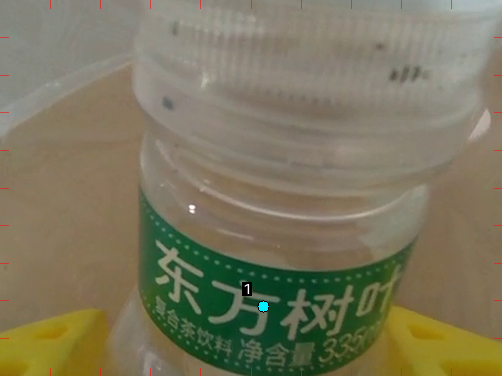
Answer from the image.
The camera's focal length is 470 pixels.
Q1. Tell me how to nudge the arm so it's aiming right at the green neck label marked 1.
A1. About 0.4 cm right and 2.5 cm up.

